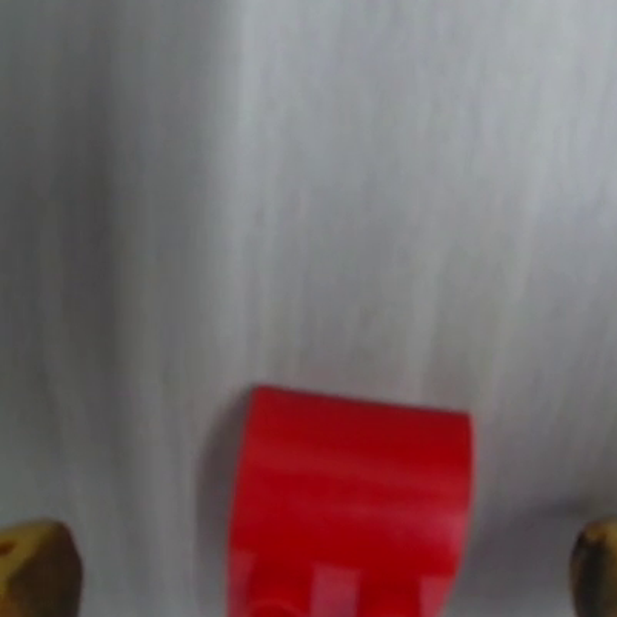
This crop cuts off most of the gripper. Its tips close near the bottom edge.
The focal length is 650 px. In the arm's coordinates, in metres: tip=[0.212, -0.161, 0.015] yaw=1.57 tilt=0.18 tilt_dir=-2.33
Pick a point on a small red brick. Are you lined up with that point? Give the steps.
Small red brick: pixel (350, 530)
Where the gripper would land: (328, 566)
Gap right in the image ≈ 0.004 m
Gap up in the image ≈ 0.018 m
Image right, in the arm's axes = (cos(yaw), sin(yaw)) = (cos(1.57), sin(1.57)) = (0.001, 1.000)
Image up, in the arm's axes = (-sin(yaw), cos(yaw)) = (-1.000, 0.001)
Move = gap right × image right + gap up × image up = 0.004 × (0.001, 1.000) + 0.018 × (-1.000, 0.001) = (-0.018, 0.004) m
Target = tip + move = (0.212, -0.161) + (-0.018, 0.004) = (0.194, -0.157) m
Length of the move = √((-0.018)² + 0.004²) = 0.018 m
Lined up (within 0.02 m)? 0.018 < 0.02, so yes
